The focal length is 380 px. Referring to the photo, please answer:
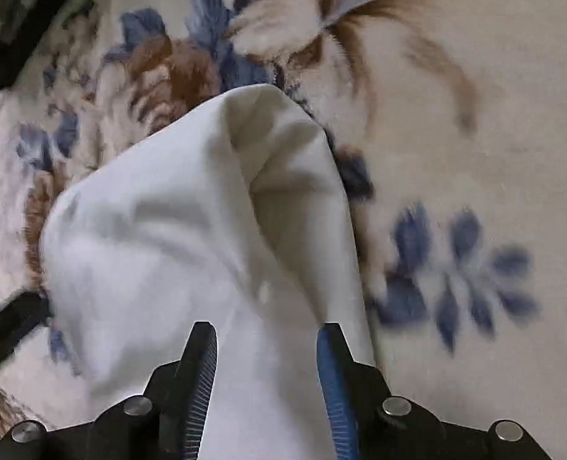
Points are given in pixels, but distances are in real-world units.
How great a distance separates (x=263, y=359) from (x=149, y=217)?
8.8 centimetres

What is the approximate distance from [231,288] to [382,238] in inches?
2.75

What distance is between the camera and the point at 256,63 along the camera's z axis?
0.192 metres

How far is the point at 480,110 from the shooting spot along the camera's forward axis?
0.435ft

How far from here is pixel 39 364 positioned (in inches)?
14.27

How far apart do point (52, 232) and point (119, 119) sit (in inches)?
3.74

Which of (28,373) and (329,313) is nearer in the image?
(329,313)

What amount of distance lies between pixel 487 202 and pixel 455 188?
1.5 centimetres

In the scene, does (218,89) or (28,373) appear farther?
(28,373)

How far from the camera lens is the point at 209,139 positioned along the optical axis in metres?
0.158

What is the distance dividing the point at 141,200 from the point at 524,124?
175 millimetres

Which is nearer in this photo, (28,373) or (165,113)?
(165,113)

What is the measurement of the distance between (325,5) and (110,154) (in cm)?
18.5

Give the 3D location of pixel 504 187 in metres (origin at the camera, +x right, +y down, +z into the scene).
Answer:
(0.087, -0.017, 0.130)

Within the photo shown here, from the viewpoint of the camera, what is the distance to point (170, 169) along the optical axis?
0.167 metres

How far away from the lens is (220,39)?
20.3cm

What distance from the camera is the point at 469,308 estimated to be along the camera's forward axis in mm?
140

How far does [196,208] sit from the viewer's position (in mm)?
166

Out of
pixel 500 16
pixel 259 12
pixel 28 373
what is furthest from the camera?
pixel 28 373

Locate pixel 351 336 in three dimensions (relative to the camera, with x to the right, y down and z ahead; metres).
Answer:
(0.030, 0.047, 0.163)

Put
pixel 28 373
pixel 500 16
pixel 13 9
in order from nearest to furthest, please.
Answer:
pixel 500 16, pixel 13 9, pixel 28 373

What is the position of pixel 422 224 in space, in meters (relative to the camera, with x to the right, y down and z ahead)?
(0.058, -0.002, 0.151)

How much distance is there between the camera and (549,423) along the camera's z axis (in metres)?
0.118
